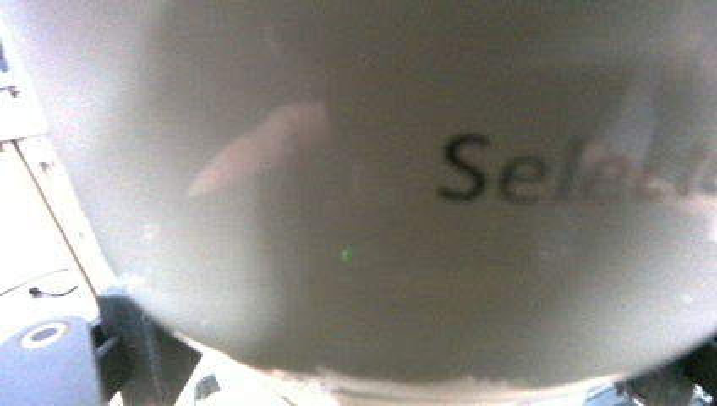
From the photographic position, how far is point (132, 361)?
79 millimetres

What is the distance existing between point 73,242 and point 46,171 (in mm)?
268

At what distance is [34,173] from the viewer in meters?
1.17

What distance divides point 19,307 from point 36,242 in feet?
1.53

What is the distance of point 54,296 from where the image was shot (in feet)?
5.06

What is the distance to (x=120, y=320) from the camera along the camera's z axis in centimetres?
7.7

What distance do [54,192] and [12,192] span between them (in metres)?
0.11

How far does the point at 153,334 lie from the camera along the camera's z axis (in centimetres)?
7.8

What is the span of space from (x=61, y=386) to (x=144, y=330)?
16mm

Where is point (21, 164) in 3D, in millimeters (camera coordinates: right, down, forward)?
(-1068, -121, 1154)

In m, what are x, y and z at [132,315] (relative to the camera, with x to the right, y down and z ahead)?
(-0.047, 0.023, 0.076)

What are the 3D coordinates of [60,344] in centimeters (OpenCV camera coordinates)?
(-5.8, 2.7, 7.1)

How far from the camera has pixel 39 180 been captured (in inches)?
46.68

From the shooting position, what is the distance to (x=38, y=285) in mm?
1625

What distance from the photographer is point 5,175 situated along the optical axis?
115.2cm

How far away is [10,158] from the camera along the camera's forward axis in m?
1.14
